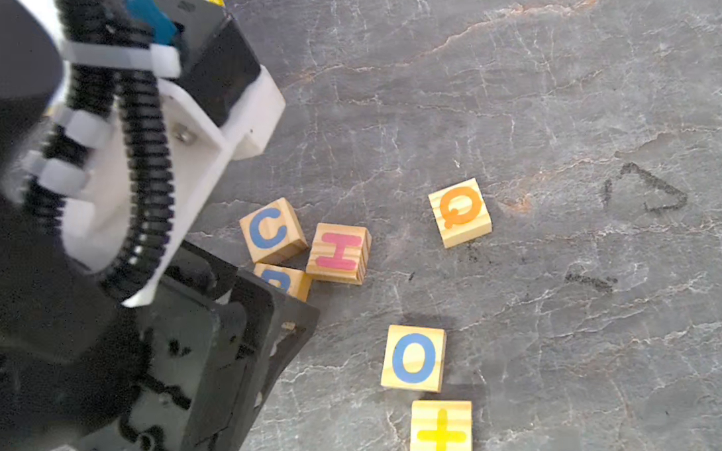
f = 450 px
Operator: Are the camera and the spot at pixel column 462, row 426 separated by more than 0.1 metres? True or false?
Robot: True
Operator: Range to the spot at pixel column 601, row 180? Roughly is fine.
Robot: 0.25 metres
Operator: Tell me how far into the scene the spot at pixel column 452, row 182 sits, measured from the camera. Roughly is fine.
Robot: 0.28 metres
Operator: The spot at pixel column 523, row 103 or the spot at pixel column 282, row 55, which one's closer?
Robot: The spot at pixel column 523, row 103
